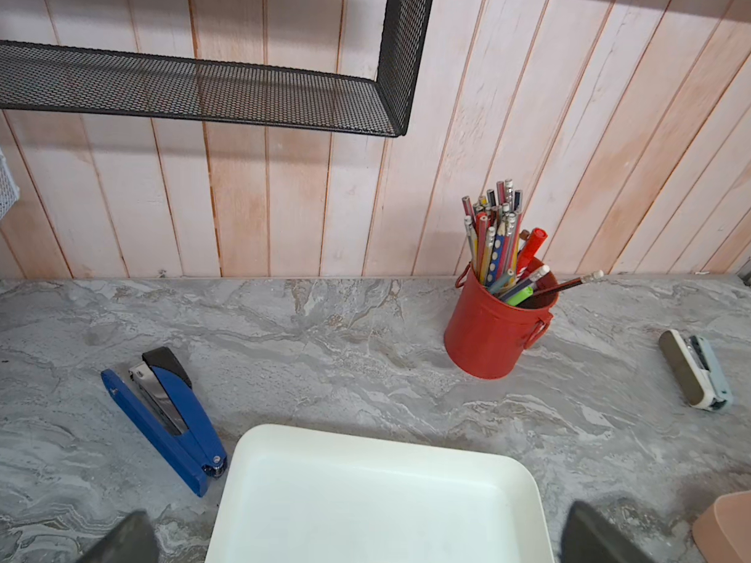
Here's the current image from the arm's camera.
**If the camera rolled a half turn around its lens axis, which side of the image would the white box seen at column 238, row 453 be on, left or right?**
Right

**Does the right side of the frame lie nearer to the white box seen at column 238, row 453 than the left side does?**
No

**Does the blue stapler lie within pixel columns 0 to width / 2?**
Yes

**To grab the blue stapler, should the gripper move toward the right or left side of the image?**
Left

